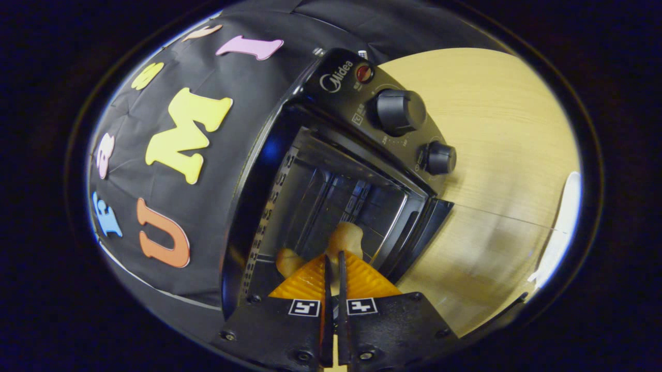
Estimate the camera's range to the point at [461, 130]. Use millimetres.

Its depth is about 169 mm.

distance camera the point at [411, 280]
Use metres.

Looks like 0.169 m.

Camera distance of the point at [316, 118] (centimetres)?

I'd estimate 8.0 cm.

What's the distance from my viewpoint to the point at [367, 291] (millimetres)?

Maybe 74 mm.

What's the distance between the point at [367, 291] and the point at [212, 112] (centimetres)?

Somewhere around 70.8 cm.

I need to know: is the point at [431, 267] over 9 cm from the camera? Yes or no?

yes

